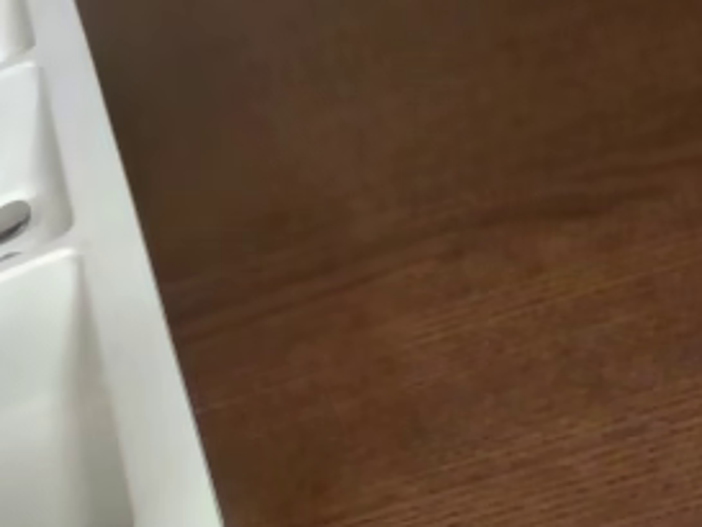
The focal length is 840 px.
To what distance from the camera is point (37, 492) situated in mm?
231

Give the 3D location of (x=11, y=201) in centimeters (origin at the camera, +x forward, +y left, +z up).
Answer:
(31.3, 13.2, 2.4)

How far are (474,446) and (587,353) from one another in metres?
0.04

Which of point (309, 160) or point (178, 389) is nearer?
point (178, 389)

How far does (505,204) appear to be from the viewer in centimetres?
28.0

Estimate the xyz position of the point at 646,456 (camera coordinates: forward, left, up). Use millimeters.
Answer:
(218, -73, -49)

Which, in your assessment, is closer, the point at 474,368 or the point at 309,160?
the point at 474,368

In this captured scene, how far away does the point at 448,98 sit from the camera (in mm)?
318

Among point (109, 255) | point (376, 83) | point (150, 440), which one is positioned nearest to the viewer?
point (150, 440)

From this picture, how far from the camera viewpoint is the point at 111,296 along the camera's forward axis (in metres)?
0.21

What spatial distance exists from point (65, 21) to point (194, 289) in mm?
113

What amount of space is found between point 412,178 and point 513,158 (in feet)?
0.11

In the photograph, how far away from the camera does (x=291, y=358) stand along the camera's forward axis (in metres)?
0.25

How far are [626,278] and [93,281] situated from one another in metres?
0.15

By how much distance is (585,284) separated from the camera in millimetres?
255

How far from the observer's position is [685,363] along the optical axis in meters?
0.23

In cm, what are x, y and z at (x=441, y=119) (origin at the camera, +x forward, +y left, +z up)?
(31.1, -3.1, 5.1)

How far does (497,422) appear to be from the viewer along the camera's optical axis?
0.23m

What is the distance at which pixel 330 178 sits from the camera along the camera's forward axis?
0.30 m

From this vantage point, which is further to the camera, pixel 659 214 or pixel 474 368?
pixel 659 214

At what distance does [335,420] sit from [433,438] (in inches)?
1.09

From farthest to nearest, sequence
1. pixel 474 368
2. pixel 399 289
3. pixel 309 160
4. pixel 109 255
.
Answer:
pixel 309 160, pixel 399 289, pixel 474 368, pixel 109 255

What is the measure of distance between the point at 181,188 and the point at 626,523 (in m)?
0.19
